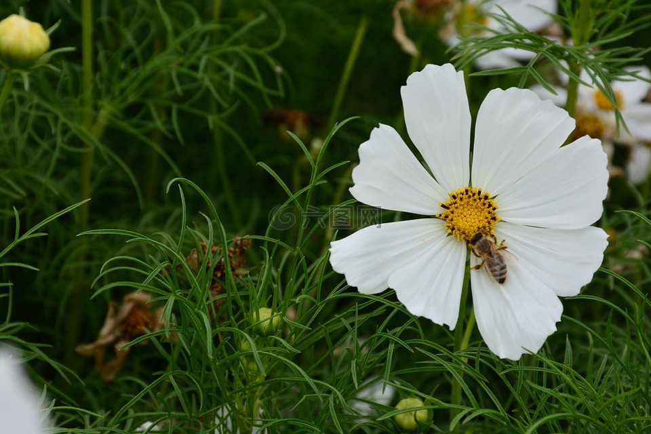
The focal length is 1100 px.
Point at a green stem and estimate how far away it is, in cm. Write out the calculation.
Location: (348, 69)
Edges: (329, 126), (365, 16)
Size in pixels = √((365 − 329)² + (126 − 16)²) = 116 px
True size ≈ 4.0 cm
Distance from the camera = focal length × true size ÷ size in pixels = 1100 × 4.0 ÷ 116 = 37.9 cm
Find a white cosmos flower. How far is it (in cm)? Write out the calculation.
Location: (505, 182)
Edges: (401, 91), (562, 308)
Size in pixels = √((562 − 401)² + (308 − 91)²) = 270 px
True size ≈ 6.5 cm
Distance from the camera = focal length × true size ÷ size in pixels = 1100 × 6.5 ÷ 270 = 26.5 cm
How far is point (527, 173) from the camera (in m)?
0.269
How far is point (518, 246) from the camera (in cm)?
27.0
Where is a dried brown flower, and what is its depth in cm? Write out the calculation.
Location: (122, 331)
Edges: (95, 367), (150, 295)
Size in pixels = √((150 − 95)² + (367 − 295)²) = 91 px
True size ≈ 2.7 cm
Distance from the camera = focal length × true size ÷ size in pixels = 1100 × 2.7 ÷ 91 = 32.6 cm
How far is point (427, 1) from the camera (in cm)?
37.1
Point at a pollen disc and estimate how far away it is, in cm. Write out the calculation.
Location: (469, 213)
Edges: (436, 215), (496, 212)
Size in pixels = √((496 − 436)² + (215 − 212)²) = 60 px
True size ≈ 1.5 cm
Distance from the camera = focal length × true size ÷ size in pixels = 1100 × 1.5 ÷ 60 = 27.5 cm
